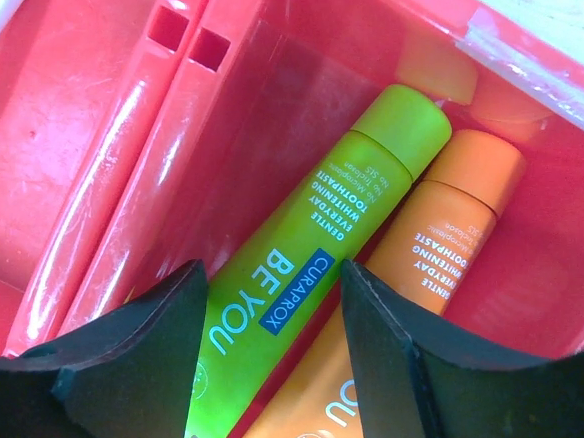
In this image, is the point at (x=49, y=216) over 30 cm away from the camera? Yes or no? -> No
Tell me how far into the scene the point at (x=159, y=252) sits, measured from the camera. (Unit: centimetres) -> 12.0 cm
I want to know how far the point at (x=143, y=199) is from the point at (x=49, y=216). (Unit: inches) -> 4.0 in
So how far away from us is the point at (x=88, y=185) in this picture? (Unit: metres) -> 0.096 m
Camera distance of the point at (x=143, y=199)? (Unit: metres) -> 0.096 m
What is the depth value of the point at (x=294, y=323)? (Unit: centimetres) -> 13.5 cm
